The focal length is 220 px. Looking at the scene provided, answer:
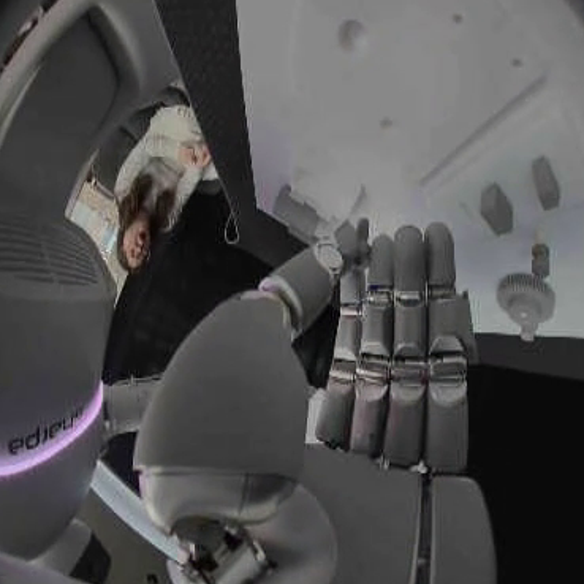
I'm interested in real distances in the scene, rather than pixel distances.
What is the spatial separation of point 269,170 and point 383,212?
13.7 cm

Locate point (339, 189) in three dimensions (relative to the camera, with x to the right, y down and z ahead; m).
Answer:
(0.042, -0.076, 0.187)

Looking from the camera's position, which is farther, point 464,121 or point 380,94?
point 380,94

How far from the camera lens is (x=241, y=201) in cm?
38.3

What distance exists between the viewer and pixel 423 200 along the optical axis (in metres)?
0.149

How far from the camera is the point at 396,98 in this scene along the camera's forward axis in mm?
98

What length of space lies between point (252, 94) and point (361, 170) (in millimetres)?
106

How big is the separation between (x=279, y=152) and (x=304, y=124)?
0.179 feet

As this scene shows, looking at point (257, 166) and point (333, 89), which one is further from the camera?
point (257, 166)

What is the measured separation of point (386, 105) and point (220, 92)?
0.160 meters

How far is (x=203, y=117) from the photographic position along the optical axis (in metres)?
0.222

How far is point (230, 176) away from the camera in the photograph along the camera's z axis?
0.318 meters

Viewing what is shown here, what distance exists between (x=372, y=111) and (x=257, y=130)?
0.121m

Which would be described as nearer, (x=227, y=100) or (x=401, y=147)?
(x=401, y=147)

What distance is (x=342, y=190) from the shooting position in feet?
0.609

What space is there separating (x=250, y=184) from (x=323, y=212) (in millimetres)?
139

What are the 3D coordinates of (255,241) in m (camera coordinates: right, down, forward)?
(-0.094, -0.106, 0.548)

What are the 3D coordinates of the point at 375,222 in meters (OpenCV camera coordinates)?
(0.088, -0.061, 0.214)

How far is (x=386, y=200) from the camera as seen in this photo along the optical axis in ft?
0.582

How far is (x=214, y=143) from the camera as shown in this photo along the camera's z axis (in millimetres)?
259

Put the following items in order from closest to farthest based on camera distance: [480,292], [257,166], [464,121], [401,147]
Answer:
[464,121] → [401,147] → [480,292] → [257,166]

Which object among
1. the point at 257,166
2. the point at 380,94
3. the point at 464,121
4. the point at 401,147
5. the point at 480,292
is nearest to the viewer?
the point at 464,121

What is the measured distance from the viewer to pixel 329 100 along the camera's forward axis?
126 mm
